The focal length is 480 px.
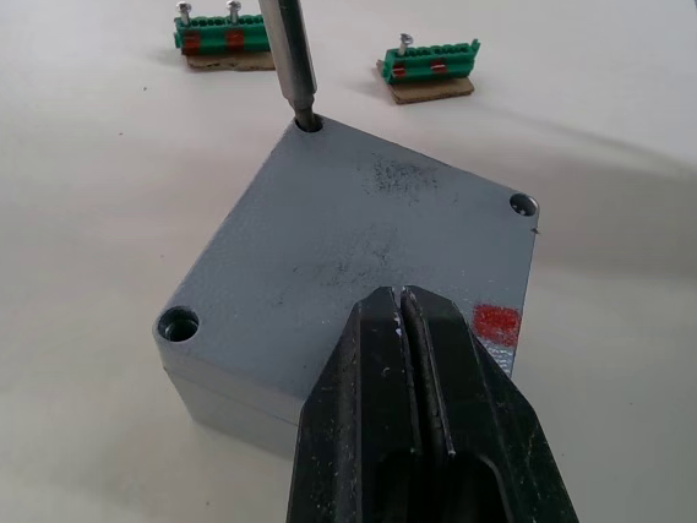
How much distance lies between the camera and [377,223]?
11.2 cm

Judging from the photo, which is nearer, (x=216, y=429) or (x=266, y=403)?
(x=266, y=403)

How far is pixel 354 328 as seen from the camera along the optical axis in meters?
0.08

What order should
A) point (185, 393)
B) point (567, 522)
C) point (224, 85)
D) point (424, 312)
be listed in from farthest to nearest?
point (224, 85)
point (185, 393)
point (424, 312)
point (567, 522)

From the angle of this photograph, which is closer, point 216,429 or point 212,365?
point 212,365

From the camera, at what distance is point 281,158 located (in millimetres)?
118

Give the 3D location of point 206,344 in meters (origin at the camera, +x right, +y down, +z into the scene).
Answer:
(-0.026, 0.015, 0.089)

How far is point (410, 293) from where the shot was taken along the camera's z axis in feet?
0.32

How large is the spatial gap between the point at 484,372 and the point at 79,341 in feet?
0.38

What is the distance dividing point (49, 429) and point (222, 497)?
0.05 metres

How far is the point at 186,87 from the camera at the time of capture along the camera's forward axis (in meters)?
0.20

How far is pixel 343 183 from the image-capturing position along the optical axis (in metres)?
0.12

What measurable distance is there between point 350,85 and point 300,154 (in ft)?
0.37

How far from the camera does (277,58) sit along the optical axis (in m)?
0.12

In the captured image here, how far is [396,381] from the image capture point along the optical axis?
0.07m

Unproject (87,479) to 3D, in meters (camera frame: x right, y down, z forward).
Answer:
(-0.064, 0.054, 0.118)

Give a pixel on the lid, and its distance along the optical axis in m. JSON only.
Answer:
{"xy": [352, 235], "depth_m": 0.109}

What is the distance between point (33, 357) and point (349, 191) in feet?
0.32
